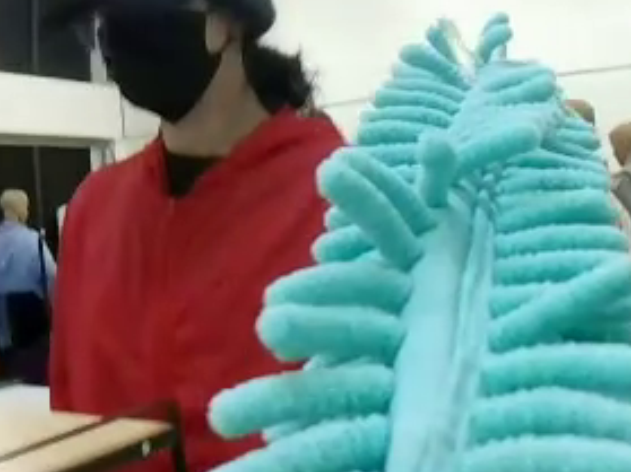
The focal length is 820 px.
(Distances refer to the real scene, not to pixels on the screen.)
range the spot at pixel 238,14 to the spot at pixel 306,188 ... 8.1 inches
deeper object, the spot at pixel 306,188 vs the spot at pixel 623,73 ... The spot at pixel 623,73
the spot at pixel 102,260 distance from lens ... 35.1 inches
